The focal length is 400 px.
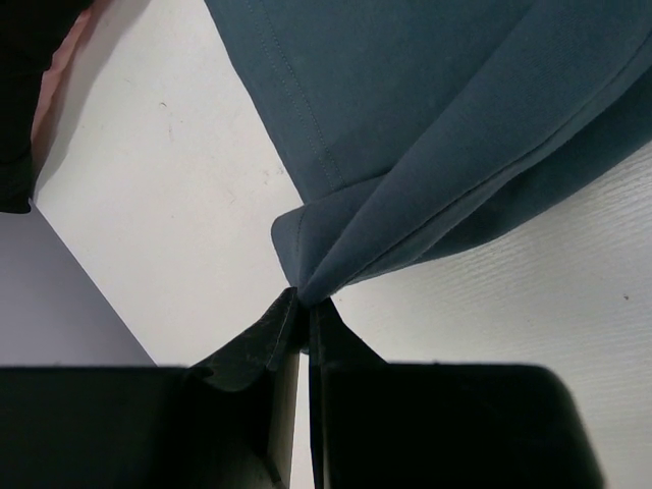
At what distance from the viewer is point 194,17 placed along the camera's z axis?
0.20 metres

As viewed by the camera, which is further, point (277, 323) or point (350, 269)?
point (350, 269)

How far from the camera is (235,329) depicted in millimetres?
287

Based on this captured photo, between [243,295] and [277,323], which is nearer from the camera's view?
[277,323]

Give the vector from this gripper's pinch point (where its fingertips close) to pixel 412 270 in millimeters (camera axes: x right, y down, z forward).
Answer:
(51, -7, 53)

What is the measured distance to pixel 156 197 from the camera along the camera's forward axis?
265 mm

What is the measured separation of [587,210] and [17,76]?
0.28 meters

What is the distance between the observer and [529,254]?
6.82 inches

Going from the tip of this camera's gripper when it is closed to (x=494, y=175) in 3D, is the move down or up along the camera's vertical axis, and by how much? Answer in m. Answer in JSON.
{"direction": "up", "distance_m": 0.043}

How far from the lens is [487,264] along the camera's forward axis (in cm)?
18.4

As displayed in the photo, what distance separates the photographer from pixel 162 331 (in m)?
0.33

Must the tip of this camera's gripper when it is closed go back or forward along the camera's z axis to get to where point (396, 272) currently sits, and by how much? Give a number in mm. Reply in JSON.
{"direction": "forward", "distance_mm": 57}

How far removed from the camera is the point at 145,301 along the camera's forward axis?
1.071 feet

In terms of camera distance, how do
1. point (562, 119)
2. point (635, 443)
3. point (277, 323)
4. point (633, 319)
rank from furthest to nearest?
point (635, 443) > point (633, 319) > point (562, 119) > point (277, 323)

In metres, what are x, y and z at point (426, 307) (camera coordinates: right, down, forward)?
(0.054, 0.029, 0.208)

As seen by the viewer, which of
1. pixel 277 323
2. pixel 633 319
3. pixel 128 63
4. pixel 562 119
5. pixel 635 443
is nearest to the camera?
pixel 277 323

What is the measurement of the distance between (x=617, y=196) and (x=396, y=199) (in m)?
0.09

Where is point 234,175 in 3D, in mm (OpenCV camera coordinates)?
(-50, -43, 228)

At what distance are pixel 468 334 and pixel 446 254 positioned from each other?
4.8cm

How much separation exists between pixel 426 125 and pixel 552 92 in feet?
0.17

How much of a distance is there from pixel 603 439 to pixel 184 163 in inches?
10.66

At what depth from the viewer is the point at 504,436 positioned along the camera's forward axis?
0.03 meters

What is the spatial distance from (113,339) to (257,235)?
243 millimetres

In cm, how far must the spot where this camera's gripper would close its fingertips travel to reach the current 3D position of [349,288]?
7.9

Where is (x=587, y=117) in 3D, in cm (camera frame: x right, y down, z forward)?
(9.2, -4.6, 13.6)

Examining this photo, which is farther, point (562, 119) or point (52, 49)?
point (52, 49)

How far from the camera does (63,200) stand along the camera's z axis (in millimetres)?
317
